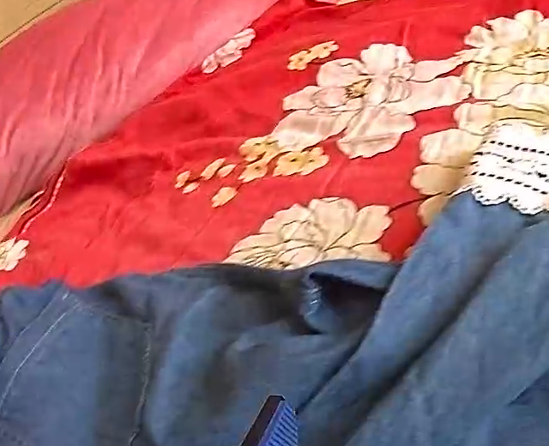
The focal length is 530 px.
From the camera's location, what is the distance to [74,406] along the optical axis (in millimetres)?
268

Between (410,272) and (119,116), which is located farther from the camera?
(119,116)

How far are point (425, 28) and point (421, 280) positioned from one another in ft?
1.120

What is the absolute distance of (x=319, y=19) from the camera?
68.9 cm

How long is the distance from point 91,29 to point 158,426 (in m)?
0.622

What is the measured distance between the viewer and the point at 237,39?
0.729 meters

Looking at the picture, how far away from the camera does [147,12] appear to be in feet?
2.298

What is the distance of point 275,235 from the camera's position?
324 mm

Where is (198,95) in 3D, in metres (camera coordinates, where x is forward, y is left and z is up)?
(0.538, 0.083, 0.131)

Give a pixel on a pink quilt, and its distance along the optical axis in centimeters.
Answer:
[105,75], 67.3 centimeters

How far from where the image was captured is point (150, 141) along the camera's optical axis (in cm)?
54.5

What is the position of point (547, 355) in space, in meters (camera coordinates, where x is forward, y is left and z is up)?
(0.160, -0.093, -0.046)

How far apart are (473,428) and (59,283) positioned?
0.903ft

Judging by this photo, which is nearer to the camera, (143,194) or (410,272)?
(410,272)

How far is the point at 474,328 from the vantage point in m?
0.171

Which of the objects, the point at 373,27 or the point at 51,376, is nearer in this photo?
the point at 51,376

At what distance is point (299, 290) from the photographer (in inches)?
8.70

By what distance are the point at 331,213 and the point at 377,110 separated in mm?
111
